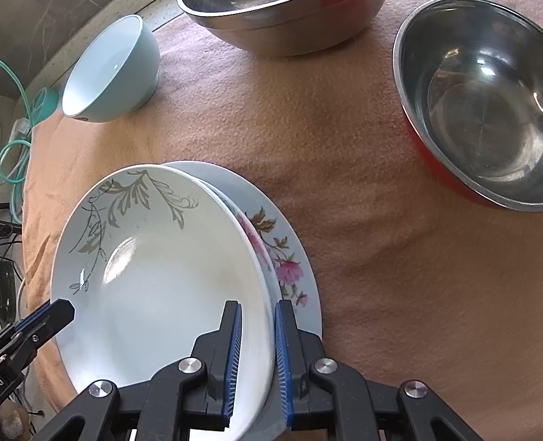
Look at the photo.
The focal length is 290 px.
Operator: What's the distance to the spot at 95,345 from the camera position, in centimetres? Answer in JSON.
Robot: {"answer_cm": 17.7}
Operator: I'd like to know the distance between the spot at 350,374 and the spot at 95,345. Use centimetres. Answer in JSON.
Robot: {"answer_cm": 19.3}
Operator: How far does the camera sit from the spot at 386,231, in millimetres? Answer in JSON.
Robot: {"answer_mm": 150}
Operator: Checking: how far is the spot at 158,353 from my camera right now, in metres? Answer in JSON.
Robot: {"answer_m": 0.166}
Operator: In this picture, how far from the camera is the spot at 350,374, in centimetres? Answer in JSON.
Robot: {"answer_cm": 7.3}
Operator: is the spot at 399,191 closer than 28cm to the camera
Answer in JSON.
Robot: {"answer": true}
